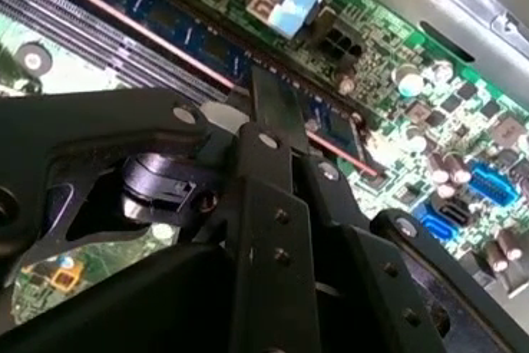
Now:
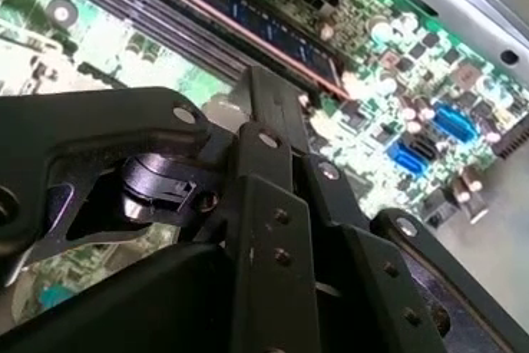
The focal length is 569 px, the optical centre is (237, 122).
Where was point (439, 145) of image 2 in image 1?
[472, 207]
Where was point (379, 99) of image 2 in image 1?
[404, 158]
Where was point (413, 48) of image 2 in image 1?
[446, 100]
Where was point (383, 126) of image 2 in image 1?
[408, 187]
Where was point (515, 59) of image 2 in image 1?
out of view
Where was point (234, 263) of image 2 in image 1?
on the gripper
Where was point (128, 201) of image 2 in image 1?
on the gripper
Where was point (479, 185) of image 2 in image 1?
[519, 254]
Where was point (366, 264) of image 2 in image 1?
on the gripper
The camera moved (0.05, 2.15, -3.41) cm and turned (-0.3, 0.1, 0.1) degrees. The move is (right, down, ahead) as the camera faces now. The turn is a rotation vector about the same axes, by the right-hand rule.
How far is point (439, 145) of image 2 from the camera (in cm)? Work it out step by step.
Match in image 1: (472, 207)
Lens distortion: small
With the camera's turn undone = (472, 207) rotated by (0.3, -0.1, -0.1) degrees = (471, 203)
Parallax in y = 203 - 145 = 58 px
Pixels from centre = 203 - 122 = 81 px
Depth = (focal length * move down - pixels from centre * move ahead) / parallax = (569 * 2.15 - 81 * (-3.41)) / 58 = (1223.35 - (-276.21)) / 58 = 1499.56 / 58 = 25.9 cm
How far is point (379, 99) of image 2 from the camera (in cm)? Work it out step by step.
Match in image 1: (404, 158)
Lens distortion: small
With the camera's turn undone = (404, 158) rotated by (0.3, -0.1, -0.1) degrees = (403, 155)
Parallax in y = 155 - 99 = 56 px
Pixels from centre = 155 - 122 = 33 px
Depth = (focal length * move down - pixels from centre * move ahead) / parallax = (569 * 2.15 - 33 * (-3.41)) / 56 = (1223.35 - (-112.53)) / 56 = 1335.88 / 56 = 23.9 cm
